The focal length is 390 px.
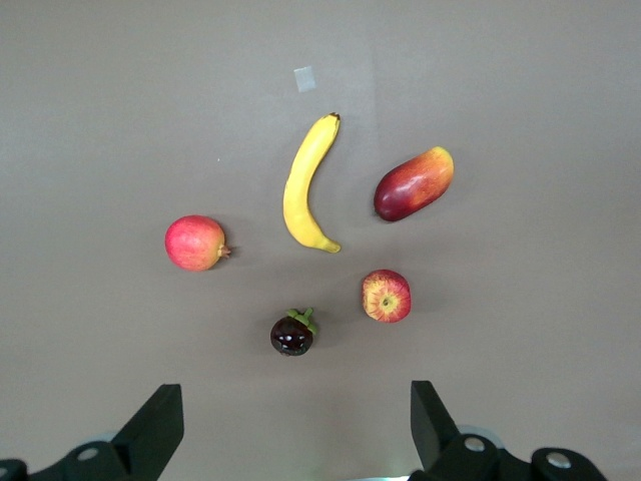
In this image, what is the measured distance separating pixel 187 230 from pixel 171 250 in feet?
0.11

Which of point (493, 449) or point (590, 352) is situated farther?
point (590, 352)

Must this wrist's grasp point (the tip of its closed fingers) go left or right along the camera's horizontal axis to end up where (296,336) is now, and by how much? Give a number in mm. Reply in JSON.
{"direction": "left", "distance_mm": 27}

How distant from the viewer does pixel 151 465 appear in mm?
123

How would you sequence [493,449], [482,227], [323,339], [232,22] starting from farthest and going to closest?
1. [323,339]
2. [482,227]
3. [232,22]
4. [493,449]

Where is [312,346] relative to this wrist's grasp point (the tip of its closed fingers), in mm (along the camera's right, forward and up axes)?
(-6, 438, -95)

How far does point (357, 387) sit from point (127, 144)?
49.9 centimetres

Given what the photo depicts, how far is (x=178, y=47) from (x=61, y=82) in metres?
0.17

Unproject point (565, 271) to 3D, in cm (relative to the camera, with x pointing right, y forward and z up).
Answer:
(35.7, 56.9, -3.9)

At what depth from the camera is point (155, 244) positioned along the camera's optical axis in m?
0.57

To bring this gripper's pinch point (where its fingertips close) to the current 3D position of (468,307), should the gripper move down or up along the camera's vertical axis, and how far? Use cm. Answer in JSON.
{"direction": "down", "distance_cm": 3.2}

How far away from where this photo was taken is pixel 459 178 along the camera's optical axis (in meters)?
0.55

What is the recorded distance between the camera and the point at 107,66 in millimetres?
527

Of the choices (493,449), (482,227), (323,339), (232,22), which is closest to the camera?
(493,449)

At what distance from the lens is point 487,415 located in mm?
620

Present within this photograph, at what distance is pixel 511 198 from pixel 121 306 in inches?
23.73

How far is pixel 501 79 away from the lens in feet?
1.71

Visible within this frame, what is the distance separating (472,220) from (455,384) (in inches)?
10.23

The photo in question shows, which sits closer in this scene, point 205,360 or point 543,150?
point 543,150

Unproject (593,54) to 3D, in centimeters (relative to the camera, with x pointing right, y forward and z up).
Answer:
(35.8, 51.1, 25.3)

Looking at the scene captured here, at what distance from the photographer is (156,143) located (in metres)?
0.55

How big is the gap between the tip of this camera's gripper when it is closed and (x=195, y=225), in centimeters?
39.3

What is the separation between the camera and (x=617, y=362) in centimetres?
59.7

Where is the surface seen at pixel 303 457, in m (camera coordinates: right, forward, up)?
(-0.033, 0.643, -0.354)

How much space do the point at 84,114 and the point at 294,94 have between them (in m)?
0.30

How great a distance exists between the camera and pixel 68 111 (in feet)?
1.77

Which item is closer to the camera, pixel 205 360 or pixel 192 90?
pixel 192 90
